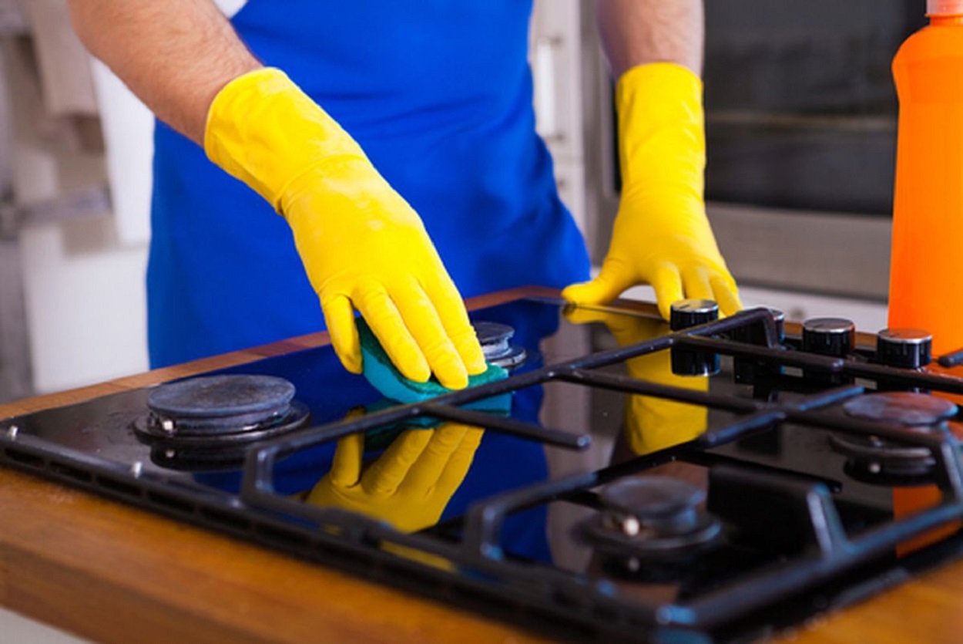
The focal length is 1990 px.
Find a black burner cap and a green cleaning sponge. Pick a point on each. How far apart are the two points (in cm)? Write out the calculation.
Black burner cap: pixel (220, 396), depth: about 121.4 cm
Green cleaning sponge: pixel (407, 386), depth: about 128.4 cm
Difference across the image: about 11.1 cm
Depth difference = 128.4 - 121.4 = 7.0 cm
Total distance = sqrt(difference across the image^2 + depth difference^2) = sqrt(11.1^2 + 7.0^2) = 13.1 cm
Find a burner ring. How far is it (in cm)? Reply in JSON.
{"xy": [653, 544], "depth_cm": 99.9}
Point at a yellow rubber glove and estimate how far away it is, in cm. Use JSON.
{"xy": [346, 227], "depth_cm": 138.5}
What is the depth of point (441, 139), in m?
1.79
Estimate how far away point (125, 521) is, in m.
1.11
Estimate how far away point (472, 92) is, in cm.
181.7
